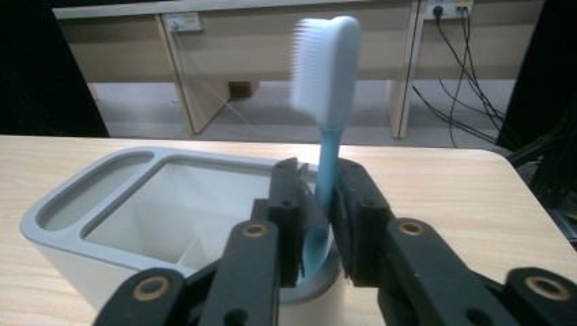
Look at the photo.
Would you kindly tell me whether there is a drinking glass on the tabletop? No, there isn't.
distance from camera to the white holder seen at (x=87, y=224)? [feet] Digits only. 0.4
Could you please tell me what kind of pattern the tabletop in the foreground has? Light wood grain
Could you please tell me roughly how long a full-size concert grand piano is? About 2.7 metres
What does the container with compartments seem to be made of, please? Plastic
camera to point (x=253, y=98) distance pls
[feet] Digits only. 7.2
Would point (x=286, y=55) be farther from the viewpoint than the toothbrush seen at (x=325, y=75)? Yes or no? Yes.
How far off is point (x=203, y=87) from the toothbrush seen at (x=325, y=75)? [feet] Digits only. 5.9
